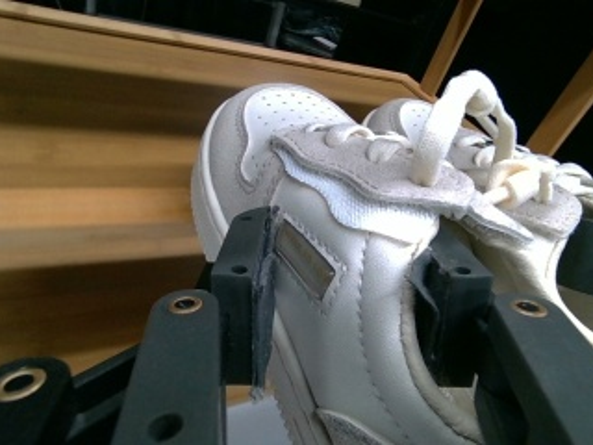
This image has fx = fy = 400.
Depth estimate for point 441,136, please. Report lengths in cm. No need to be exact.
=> Looks like 9 centimetres.
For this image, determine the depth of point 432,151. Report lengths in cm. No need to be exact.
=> Point 432,151 sits about 9 centimetres away.
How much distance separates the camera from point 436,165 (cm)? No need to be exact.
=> The camera is 9 centimetres from point 436,165.
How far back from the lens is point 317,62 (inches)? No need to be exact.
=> 15 inches.
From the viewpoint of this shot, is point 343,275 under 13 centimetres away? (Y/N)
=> Y
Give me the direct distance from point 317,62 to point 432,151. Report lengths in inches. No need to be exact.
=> It comes to 13 inches.
